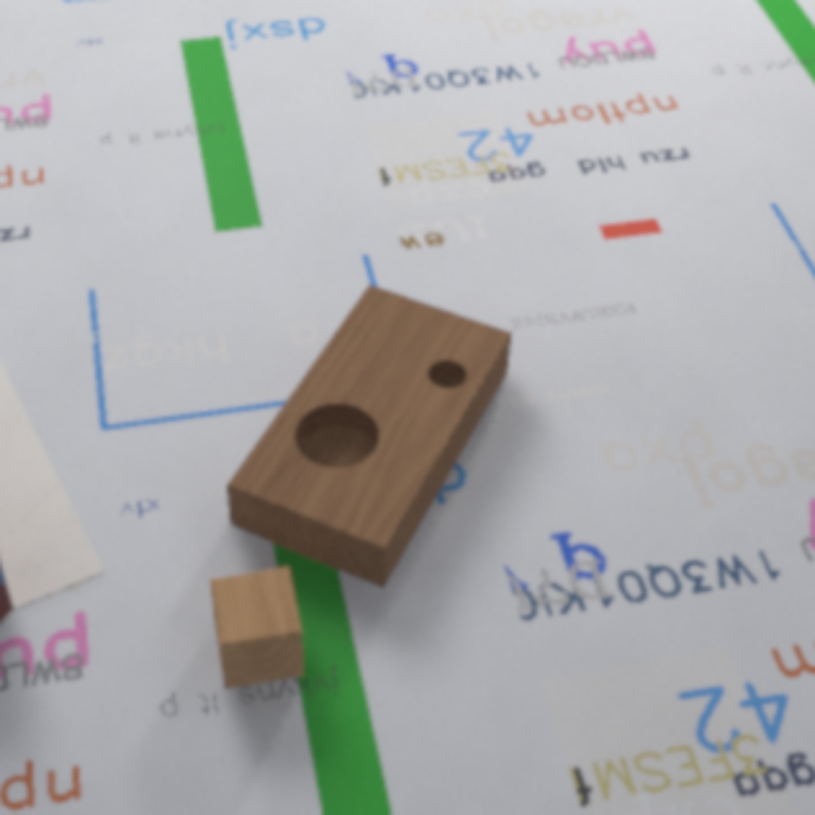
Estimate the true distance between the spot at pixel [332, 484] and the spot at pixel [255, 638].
7.1 centimeters
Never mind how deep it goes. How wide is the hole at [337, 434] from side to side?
3.2 centimeters
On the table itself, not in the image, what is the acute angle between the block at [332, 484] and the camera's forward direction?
23°
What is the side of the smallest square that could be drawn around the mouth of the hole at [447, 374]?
1.5 centimeters
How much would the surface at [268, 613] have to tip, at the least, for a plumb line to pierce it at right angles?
0°
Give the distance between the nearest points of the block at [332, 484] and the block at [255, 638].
2.3 centimeters
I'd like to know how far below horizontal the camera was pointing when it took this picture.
48°
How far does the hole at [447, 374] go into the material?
0.9 centimeters
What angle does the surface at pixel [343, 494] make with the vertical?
90°
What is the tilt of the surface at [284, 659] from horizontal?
90°
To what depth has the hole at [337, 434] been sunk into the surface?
1.3 centimeters
